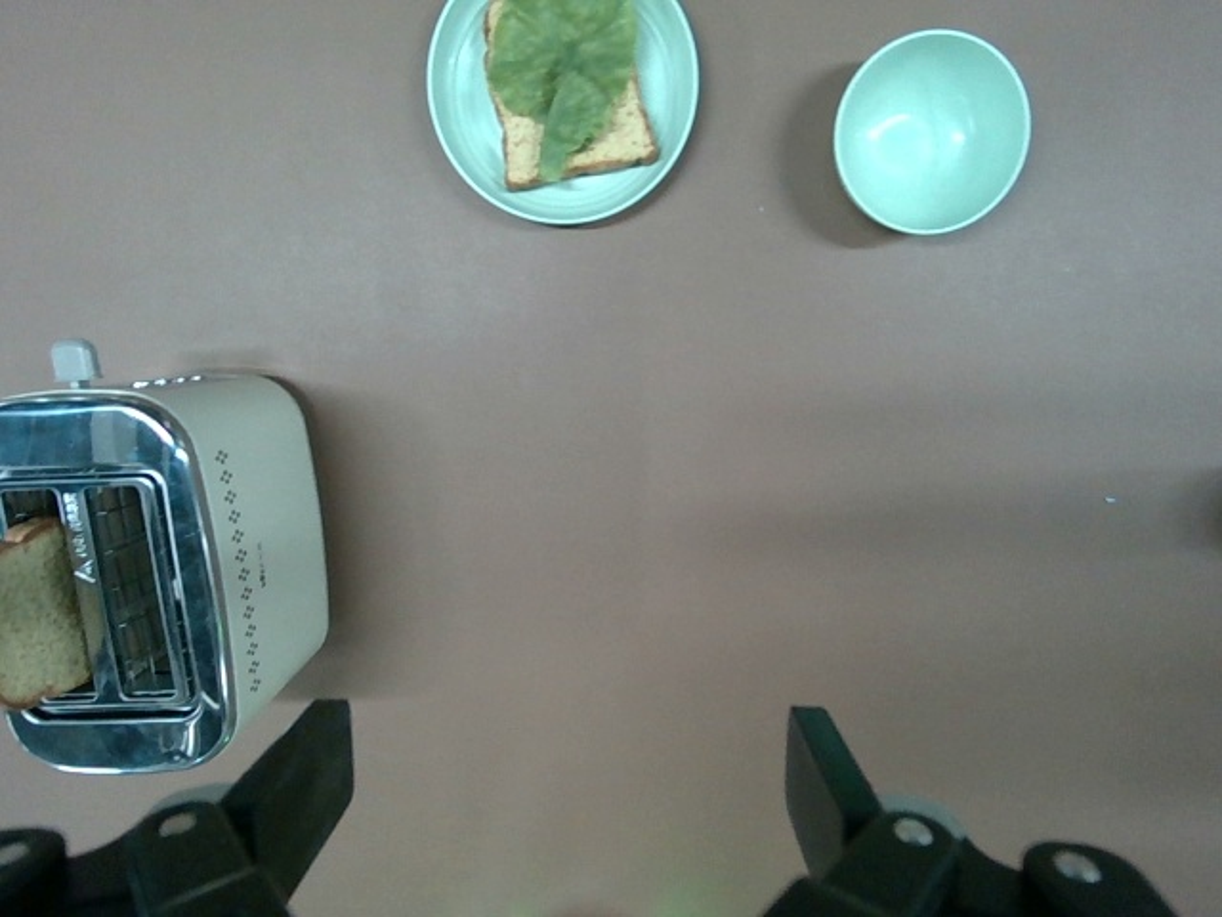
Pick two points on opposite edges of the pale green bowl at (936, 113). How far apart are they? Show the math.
True size ≈ 13.2 cm
Opposite edges: (835, 131), (1030, 131)
Size in pixels = 1030 - 835 = 195 px
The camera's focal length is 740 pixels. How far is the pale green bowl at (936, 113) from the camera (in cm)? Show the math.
Depth = focal length * true size / size in pixels = 740 * 13.2 / 195 = 50.1 cm
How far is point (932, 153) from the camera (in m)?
0.557
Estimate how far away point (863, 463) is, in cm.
61.1
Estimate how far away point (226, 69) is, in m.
0.564
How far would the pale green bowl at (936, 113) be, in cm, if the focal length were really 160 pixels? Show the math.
Depth = focal length * true size / size in pixels = 160 * 13.2 / 195 = 10.8 cm
